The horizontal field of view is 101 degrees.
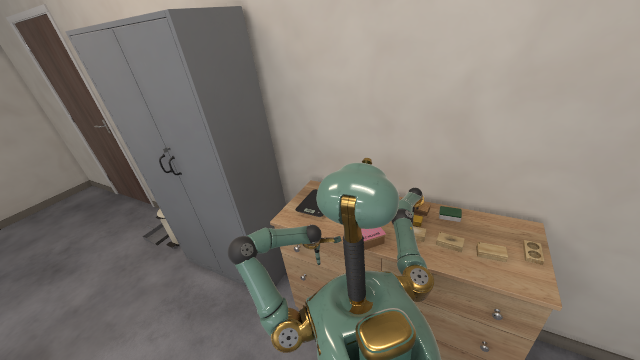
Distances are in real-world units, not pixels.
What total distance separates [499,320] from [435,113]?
0.867 metres

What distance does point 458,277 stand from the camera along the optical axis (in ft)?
3.276

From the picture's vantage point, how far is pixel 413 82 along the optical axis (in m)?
1.151

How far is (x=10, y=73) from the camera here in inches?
120.02

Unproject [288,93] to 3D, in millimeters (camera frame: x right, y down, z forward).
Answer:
(-176, -482, 1484)

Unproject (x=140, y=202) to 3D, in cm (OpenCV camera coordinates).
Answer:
(-224.6, 28.1, 332.9)

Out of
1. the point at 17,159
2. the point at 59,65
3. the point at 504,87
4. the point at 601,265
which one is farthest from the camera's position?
the point at 17,159

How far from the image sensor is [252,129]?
153.8 centimetres

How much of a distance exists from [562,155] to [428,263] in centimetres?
66.5

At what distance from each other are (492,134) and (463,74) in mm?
280

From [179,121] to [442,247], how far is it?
1.389 m

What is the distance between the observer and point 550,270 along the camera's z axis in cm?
97.8

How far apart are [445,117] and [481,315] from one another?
823mm

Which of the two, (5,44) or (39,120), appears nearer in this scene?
(5,44)

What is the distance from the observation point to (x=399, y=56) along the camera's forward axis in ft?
3.693

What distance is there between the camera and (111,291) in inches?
85.66

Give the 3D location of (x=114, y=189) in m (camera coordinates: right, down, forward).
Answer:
(-2.737, 0.127, 3.544)

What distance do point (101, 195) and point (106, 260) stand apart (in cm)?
155.9

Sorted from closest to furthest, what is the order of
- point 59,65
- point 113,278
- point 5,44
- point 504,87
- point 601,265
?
point 504,87 < point 601,265 < point 113,278 < point 59,65 < point 5,44

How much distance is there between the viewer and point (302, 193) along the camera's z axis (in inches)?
63.01

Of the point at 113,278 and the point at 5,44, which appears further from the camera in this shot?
the point at 5,44

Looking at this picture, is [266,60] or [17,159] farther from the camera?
[17,159]

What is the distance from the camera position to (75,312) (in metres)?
2.041
